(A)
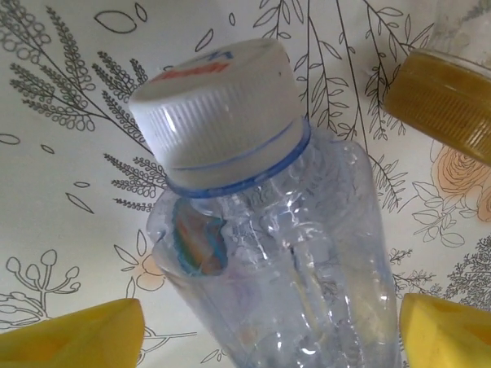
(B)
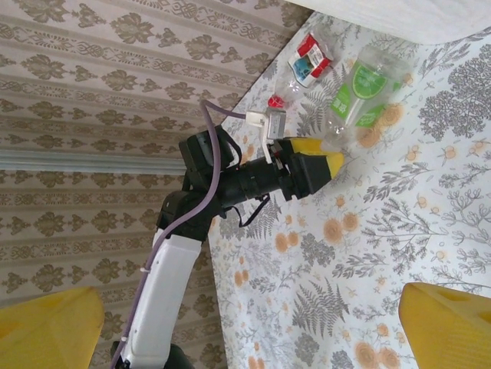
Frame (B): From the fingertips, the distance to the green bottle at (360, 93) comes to thirty-eight centimetres.
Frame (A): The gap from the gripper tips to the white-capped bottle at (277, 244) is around two centimetres.
